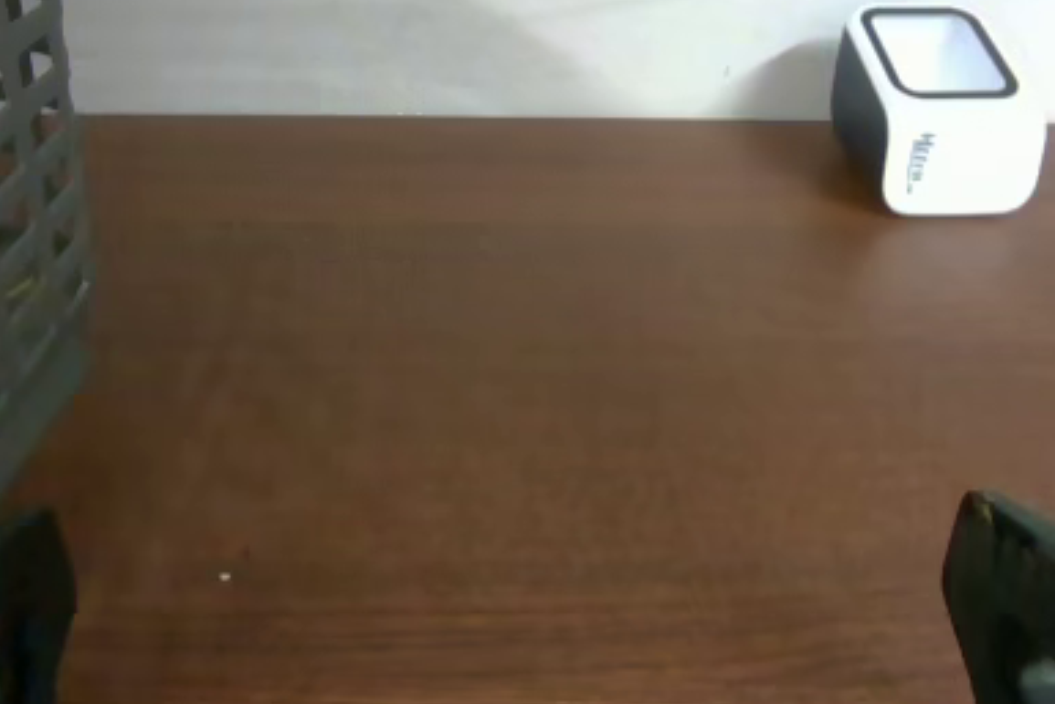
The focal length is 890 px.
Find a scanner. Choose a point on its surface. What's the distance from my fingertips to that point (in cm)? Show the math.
Where the fingertips would meet: pixel (509, 548), depth ≈ 9.5 cm
Scanner: pixel (938, 110), depth ≈ 48.8 cm
Forward = object depth − fingertip depth = 48.8 − 9.5 = 39.3 cm
Right of the fingertips ≈ 23.2 cm
Down from the fingertips ≈ -10.1 cm
Straight-line distance = √(forward² + right² + down²) = √(39.3² + 23.2² + (-10.1)²) = 46.7 cm
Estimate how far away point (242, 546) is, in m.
0.307
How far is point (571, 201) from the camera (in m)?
0.527
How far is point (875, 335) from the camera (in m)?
0.414
